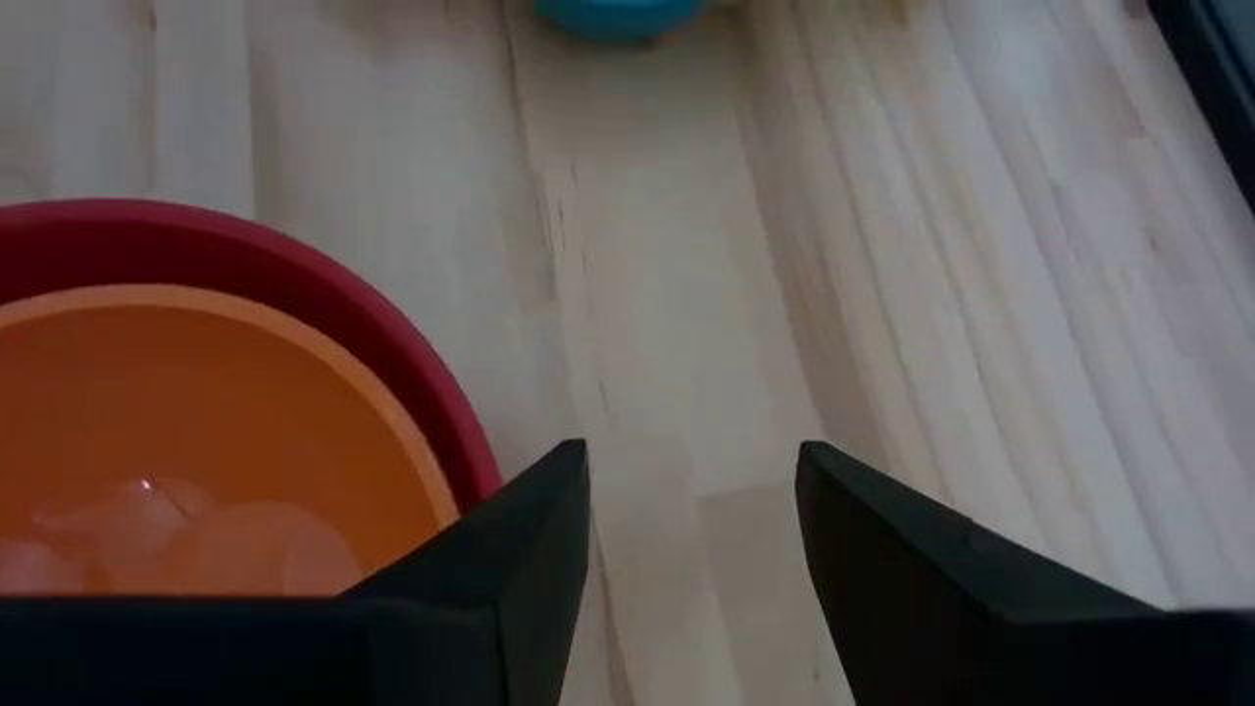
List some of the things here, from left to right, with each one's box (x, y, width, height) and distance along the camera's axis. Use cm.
red bowl: [0, 200, 500, 312]; 19.6 cm
orange bowl: [0, 284, 457, 310]; 22.1 cm

